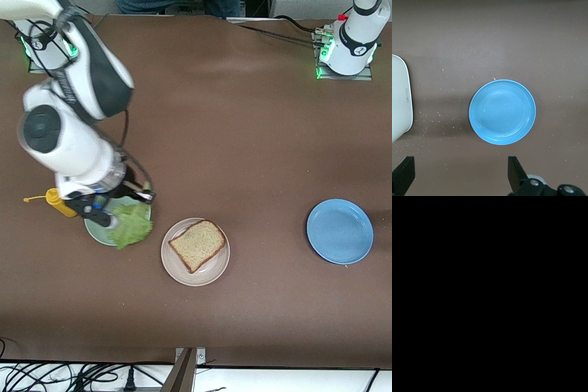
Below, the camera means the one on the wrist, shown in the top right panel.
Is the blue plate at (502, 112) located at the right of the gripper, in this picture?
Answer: Yes.
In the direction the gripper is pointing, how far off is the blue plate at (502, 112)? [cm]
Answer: Roughly 32.1 cm ahead of the tips.
